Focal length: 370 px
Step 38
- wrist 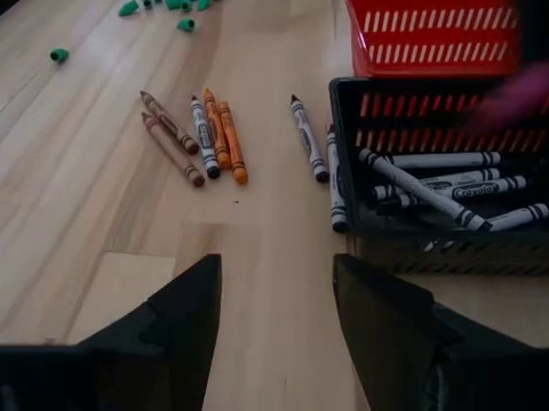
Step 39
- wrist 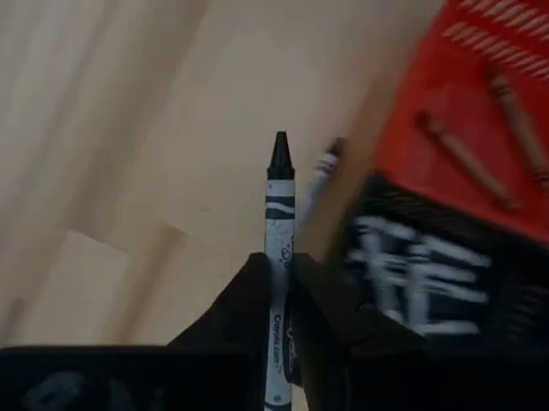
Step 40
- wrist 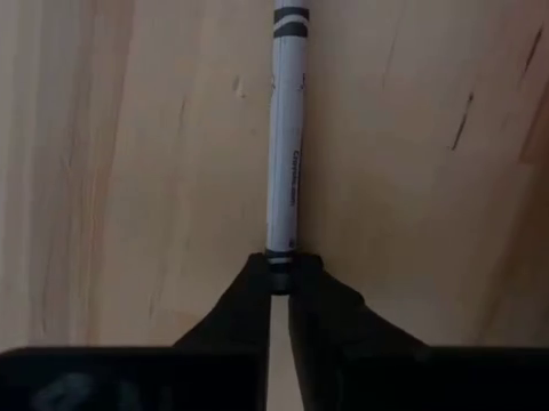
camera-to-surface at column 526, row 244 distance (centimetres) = 9.7
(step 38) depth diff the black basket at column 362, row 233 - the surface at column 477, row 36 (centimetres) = -15.1
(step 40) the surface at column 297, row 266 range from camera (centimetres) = 9.5
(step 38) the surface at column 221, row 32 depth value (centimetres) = 37.6
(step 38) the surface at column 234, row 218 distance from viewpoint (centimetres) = 22.1
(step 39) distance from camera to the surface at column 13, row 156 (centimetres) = 20.7
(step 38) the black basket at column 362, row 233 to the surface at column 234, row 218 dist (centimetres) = 9.3
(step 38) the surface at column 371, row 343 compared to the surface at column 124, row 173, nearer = surface at column 371, row 343
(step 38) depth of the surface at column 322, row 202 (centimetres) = 22.9
